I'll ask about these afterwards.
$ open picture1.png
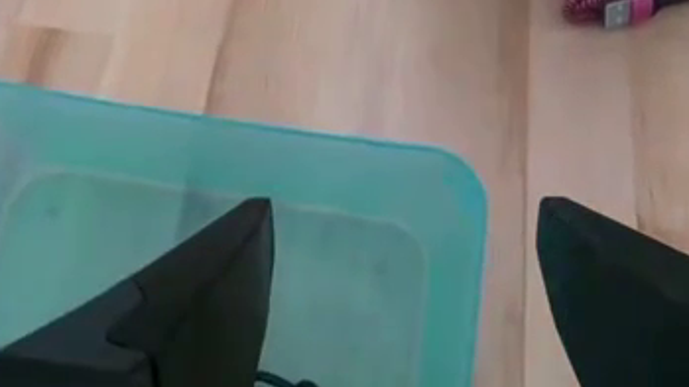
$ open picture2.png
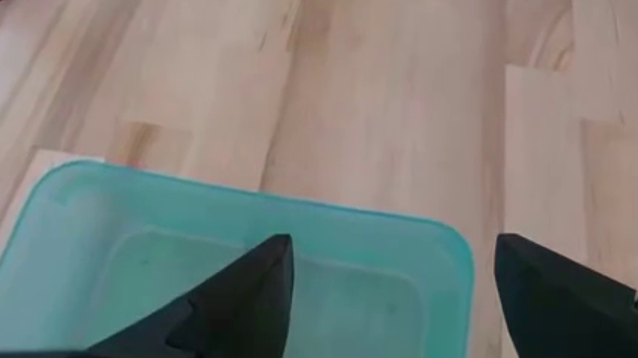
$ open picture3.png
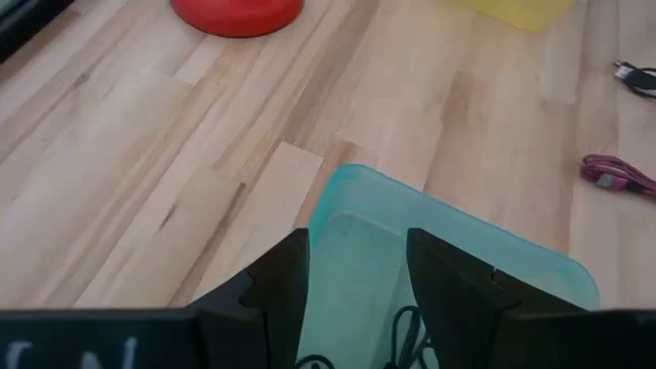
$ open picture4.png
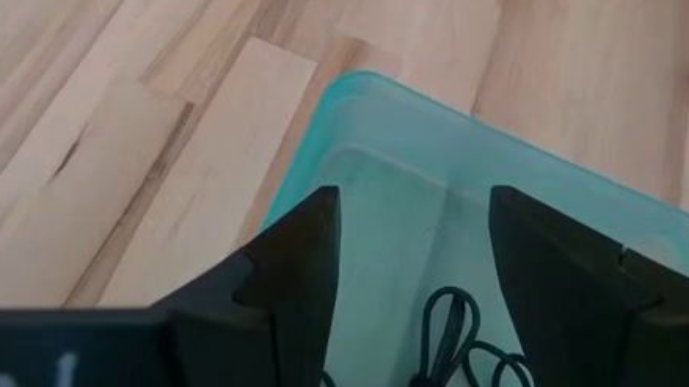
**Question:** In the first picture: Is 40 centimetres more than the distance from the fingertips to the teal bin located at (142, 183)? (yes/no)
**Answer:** yes

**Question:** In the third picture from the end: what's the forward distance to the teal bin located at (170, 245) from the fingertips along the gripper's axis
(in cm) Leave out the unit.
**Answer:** 13.6

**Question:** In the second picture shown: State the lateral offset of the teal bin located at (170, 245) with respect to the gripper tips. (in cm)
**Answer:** left: 11.0

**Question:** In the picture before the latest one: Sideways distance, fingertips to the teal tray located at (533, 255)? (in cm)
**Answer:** right: 12.8

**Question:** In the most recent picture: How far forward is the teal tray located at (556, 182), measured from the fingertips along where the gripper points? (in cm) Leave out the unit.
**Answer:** 11.8

